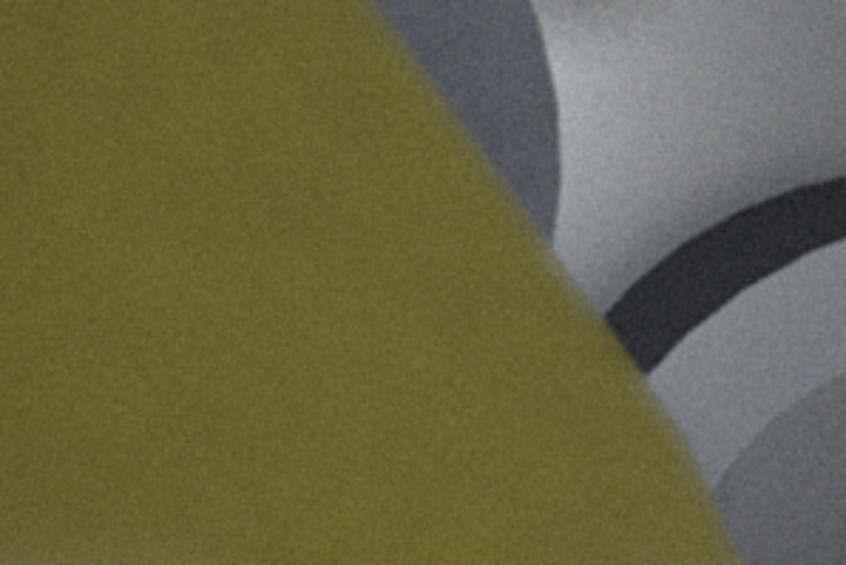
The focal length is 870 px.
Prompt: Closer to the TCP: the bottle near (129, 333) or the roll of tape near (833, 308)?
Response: That's the roll of tape.

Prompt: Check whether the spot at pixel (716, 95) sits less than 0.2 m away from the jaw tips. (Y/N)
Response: Y.

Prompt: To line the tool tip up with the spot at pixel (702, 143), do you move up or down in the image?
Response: Up from the camera's view.

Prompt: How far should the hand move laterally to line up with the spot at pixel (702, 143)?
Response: That's 0.050 m to the right.

